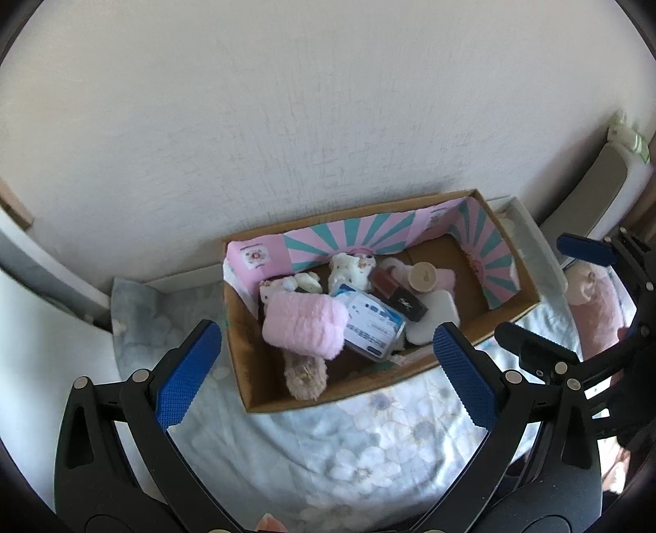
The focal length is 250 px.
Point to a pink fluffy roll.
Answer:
[303,328]

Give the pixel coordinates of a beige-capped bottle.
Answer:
[422, 277]

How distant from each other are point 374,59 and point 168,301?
0.377 metres

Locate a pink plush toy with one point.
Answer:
(594, 295)

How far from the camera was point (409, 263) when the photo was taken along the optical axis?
32.8 centimetres

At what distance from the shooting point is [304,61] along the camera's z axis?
116 millimetres

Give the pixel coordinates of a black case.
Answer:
(406, 306)

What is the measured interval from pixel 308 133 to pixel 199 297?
26.9cm

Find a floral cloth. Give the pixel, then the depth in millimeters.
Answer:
(369,447), 231 millimeters

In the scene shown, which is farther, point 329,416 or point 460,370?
point 329,416

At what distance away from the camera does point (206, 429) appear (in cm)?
24.3

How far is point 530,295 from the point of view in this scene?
220 millimetres

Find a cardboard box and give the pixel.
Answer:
[512, 314]

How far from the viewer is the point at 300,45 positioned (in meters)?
0.106

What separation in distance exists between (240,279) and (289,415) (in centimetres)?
17.3

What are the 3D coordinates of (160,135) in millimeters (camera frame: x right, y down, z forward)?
(-117, -87, 130)

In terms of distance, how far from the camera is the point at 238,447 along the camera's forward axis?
0.236 metres

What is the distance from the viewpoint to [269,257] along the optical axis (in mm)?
271

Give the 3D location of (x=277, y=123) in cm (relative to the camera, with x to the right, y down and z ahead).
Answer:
(-3.5, -9.4, 15.2)

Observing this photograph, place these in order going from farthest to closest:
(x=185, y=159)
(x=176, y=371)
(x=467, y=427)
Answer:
1. (x=467, y=427)
2. (x=185, y=159)
3. (x=176, y=371)

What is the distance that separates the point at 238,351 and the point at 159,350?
179 mm

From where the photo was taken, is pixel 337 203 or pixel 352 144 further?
pixel 337 203

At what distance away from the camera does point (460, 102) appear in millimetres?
156
